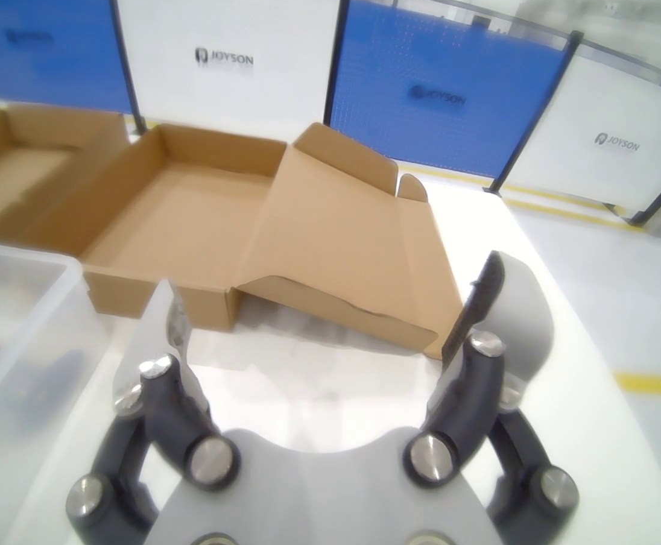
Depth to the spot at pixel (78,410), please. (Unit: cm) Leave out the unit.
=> 22.6
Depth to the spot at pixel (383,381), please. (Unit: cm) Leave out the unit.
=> 28.6
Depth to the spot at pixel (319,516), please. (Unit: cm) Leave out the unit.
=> 5.2
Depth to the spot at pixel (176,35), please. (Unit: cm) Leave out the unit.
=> 176.7
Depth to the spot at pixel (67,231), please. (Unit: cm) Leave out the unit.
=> 31.0
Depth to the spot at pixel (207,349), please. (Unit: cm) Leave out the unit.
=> 28.0
